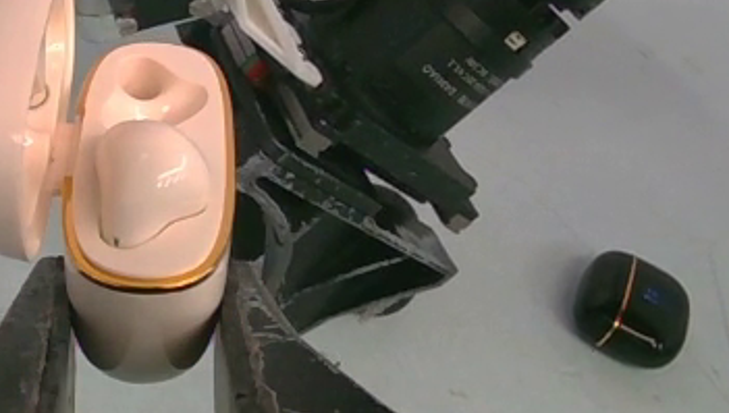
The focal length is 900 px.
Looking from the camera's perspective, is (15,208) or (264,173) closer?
(15,208)

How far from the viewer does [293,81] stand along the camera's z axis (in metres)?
0.252

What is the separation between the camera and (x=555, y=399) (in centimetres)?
38.1

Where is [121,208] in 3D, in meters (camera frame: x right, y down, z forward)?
(-0.030, 0.000, 0.108)

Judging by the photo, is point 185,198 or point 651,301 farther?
point 651,301

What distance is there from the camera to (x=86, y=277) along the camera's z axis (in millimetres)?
106

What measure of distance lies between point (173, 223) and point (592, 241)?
1.225ft

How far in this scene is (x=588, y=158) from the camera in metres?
0.512

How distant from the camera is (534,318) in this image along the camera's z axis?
409mm

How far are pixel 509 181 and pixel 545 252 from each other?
47mm

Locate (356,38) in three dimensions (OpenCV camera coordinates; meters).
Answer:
(-0.003, -0.050, 0.270)

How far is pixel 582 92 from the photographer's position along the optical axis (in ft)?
1.843

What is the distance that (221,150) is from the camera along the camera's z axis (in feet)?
0.403

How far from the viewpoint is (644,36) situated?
2.103 ft

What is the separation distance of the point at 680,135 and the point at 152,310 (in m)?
0.500

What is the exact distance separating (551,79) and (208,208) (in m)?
0.470

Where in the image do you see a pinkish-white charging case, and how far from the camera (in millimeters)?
(142, 235), 109 millimeters

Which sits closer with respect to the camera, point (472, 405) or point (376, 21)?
point (376, 21)
